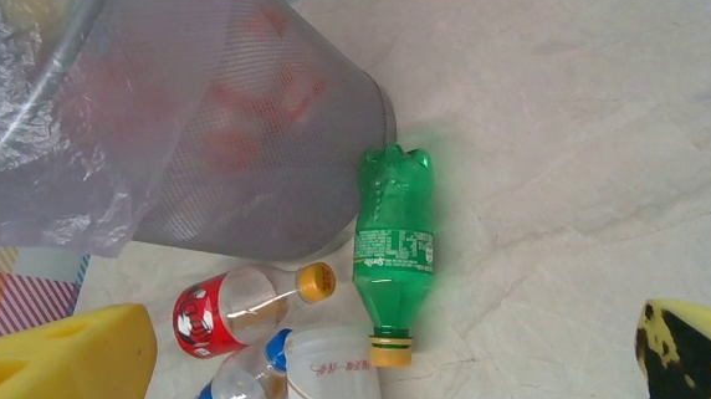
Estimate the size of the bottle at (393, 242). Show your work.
Real size: about 16.0 cm
Edges: (393, 144), (393, 366)
Size in pixels = 366 - 144 = 222 px
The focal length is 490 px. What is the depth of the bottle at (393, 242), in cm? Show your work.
Depth = focal length * real size / size in pixels = 490 * 16.0 / 222 = 35.3 cm
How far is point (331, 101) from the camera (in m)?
0.386
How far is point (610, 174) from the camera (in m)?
0.333
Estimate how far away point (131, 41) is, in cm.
24.2
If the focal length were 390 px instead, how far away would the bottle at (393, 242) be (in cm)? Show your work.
Depth = focal length * real size / size in pixels = 390 * 16.0 / 222 = 28.1 cm
